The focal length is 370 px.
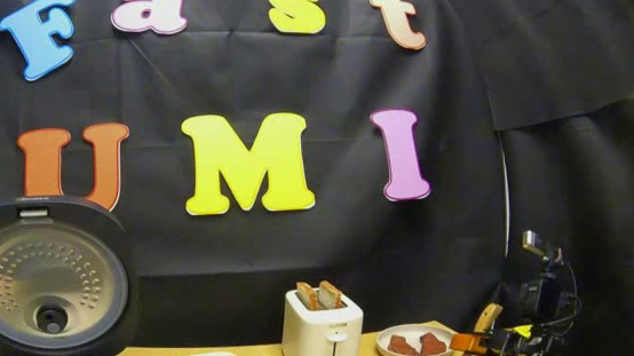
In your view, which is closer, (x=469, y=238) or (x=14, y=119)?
(x=14, y=119)

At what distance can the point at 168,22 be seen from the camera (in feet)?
2.970

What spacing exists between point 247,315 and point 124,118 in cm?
66.6

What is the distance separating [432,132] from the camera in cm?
105.7

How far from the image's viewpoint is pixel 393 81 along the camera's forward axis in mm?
1087

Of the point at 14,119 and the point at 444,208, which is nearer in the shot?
the point at 14,119

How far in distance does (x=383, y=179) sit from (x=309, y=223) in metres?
0.249

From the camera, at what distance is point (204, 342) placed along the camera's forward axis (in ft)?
2.672

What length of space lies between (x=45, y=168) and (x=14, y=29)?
0.536 metres

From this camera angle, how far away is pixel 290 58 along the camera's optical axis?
101.1 centimetres

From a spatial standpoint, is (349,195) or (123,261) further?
(349,195)

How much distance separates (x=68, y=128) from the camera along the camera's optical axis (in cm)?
77.5

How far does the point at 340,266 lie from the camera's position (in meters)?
0.955

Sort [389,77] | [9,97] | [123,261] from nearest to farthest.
[123,261] < [9,97] < [389,77]

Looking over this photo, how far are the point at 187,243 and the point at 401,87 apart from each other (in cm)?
80.5

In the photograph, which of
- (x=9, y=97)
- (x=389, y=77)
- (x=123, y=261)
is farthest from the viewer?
(x=389, y=77)

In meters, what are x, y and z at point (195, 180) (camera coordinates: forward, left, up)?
(0.880, 0.304, -0.005)

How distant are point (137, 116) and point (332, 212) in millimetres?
585

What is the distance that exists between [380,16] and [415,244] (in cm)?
79.7

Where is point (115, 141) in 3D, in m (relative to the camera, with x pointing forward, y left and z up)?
(0.818, 0.500, 0.116)

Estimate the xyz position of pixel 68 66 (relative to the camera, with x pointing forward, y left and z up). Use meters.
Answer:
(0.789, 0.637, 0.374)

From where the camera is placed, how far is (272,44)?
3.276ft

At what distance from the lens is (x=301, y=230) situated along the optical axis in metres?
0.960
